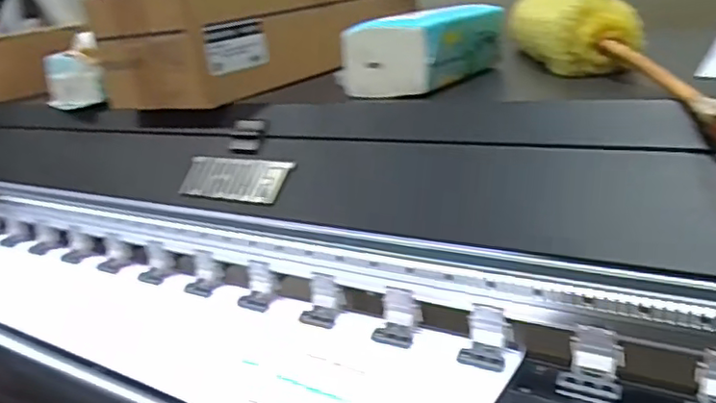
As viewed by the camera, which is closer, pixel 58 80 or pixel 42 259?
pixel 58 80

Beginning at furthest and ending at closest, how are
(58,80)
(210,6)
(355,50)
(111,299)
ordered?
1. (111,299)
2. (58,80)
3. (210,6)
4. (355,50)

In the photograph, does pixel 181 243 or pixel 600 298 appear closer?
pixel 600 298

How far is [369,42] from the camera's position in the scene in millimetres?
602

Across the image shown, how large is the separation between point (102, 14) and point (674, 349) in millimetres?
765

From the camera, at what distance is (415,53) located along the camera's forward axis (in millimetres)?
573

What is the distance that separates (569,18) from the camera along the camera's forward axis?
0.579 metres

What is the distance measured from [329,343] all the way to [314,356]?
0.036 metres

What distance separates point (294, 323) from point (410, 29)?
1.784 ft

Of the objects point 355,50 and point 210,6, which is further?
point 210,6

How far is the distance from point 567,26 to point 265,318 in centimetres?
64.5

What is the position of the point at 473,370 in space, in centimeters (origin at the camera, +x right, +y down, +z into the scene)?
(15.1, 22.1, 77.2)

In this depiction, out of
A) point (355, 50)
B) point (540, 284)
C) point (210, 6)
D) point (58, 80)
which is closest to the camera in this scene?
point (355, 50)

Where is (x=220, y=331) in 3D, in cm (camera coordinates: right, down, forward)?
(-22.1, 21.1, 97.2)

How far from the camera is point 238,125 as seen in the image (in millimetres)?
691

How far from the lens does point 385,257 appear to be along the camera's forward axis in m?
0.852

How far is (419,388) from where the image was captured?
0.759 meters

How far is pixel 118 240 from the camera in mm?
1276

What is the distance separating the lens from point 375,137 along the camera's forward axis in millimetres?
648

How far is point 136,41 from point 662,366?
0.710m

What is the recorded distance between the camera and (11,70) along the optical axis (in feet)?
3.409

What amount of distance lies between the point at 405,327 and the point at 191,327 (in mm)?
370

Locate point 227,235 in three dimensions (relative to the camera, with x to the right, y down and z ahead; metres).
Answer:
(-0.220, 0.059, 1.031)
